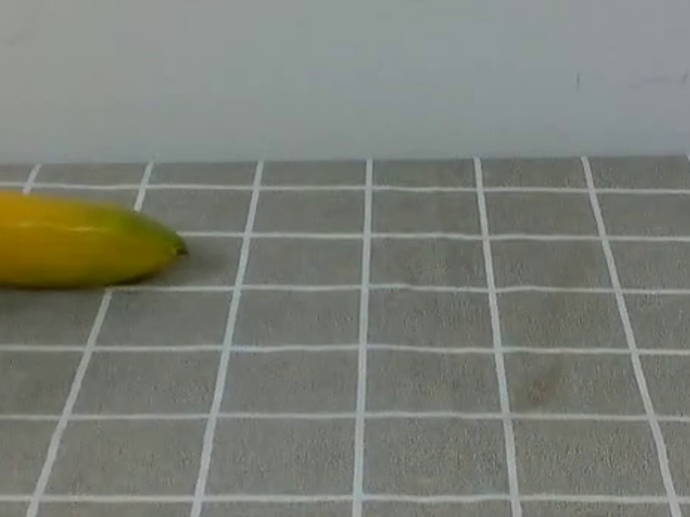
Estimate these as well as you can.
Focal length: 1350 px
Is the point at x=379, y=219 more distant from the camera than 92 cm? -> No
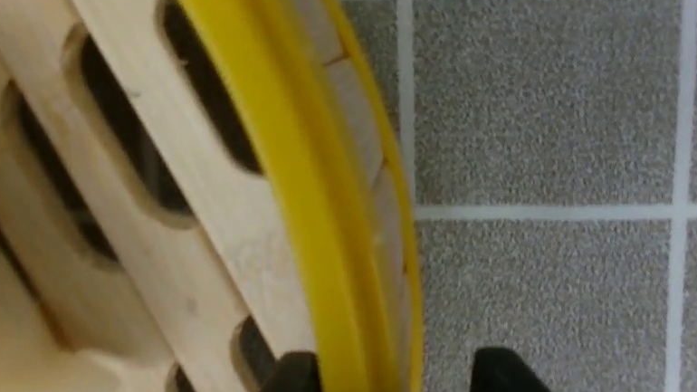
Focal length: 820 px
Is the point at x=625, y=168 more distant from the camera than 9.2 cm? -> Yes
